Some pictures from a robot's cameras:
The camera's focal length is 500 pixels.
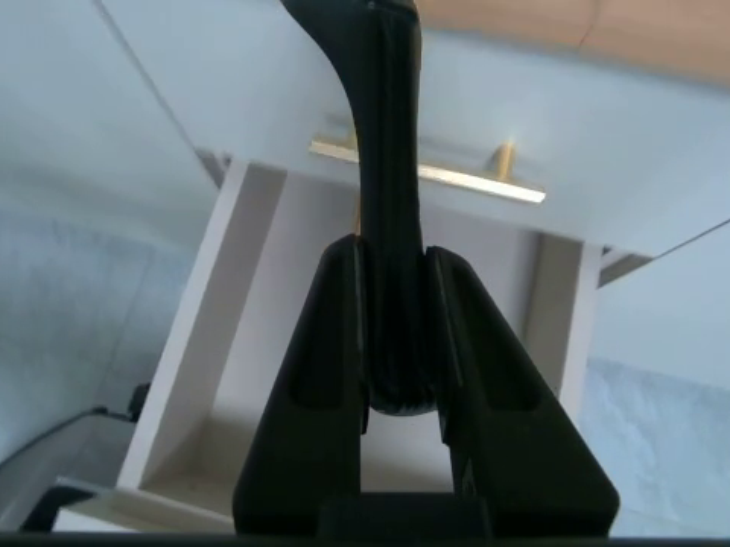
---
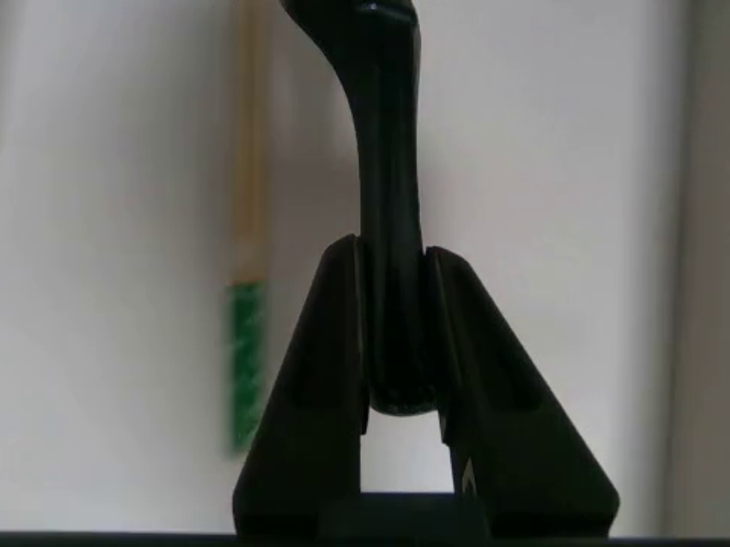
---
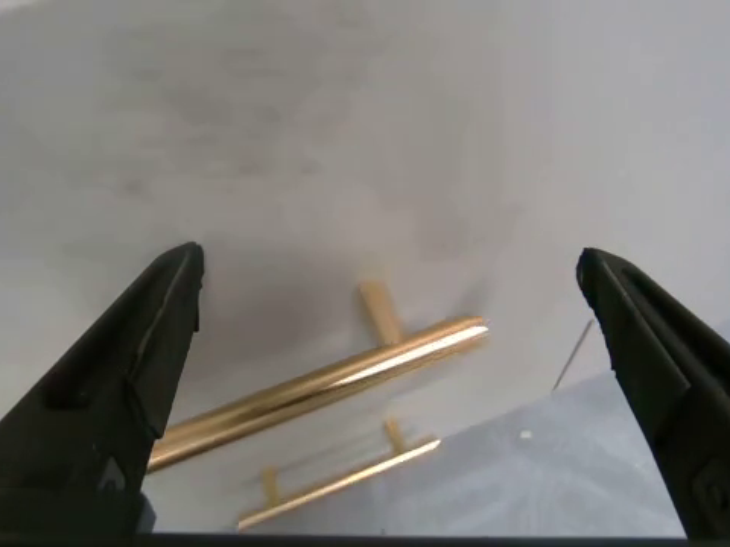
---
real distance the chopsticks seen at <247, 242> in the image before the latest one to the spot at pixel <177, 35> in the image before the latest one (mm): 106
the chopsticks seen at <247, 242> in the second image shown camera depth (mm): 233
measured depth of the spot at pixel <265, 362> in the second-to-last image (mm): 226
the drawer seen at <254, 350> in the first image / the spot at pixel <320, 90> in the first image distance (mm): 340
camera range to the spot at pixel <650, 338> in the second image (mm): 246
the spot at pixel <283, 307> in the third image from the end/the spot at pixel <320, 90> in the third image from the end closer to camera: spot at pixel <320, 90> in the third image from the end
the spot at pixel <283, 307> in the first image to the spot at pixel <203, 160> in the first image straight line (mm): 199
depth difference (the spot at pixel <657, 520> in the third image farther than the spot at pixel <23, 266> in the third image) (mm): 350
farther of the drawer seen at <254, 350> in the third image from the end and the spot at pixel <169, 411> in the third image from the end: drawer seen at <254, 350> in the third image from the end
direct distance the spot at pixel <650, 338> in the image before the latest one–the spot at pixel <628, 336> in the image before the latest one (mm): 9
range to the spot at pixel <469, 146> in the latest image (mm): 184
